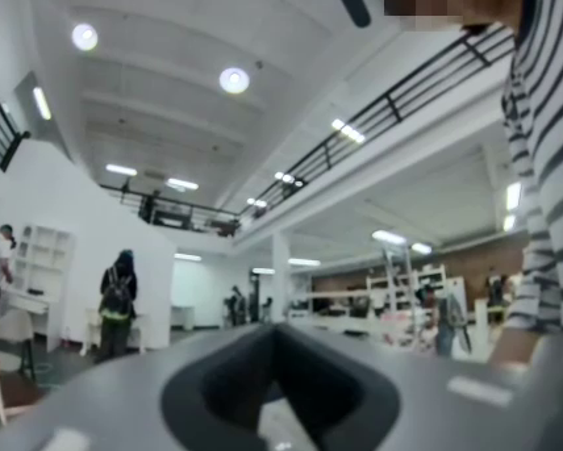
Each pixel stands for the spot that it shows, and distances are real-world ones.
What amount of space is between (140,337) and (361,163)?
162.01 inches

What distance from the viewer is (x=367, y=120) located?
2.620 meters

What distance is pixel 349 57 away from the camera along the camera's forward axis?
2.901 m

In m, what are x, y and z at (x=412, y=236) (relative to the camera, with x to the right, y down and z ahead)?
(3.198, 0.257, 4.393)

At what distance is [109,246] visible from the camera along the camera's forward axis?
276.4 centimetres

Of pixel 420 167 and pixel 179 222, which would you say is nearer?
pixel 420 167

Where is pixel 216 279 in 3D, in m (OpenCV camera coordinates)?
(-2.128, 1.783, 6.180)

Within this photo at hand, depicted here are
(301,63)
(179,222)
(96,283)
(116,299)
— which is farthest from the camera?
(179,222)

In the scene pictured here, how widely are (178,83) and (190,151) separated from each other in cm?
265.5

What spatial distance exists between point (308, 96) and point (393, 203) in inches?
110.57

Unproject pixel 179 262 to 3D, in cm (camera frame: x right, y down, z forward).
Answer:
(-312.5, 114.3, 559.9)

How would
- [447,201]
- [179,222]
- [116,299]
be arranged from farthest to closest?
[179,222] → [447,201] → [116,299]

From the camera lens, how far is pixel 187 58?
11.522 feet

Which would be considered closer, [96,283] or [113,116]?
[96,283]

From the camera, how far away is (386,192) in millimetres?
2851

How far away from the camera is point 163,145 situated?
598.5 cm

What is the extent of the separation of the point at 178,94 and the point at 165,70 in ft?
2.508

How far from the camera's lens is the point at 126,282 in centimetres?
187.9

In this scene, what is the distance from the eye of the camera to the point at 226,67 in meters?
3.887

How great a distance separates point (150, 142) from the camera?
227.85 inches

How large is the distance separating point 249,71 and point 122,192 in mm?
4657

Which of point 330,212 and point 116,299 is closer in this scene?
point 116,299

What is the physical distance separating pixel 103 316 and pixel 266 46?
5.508 m
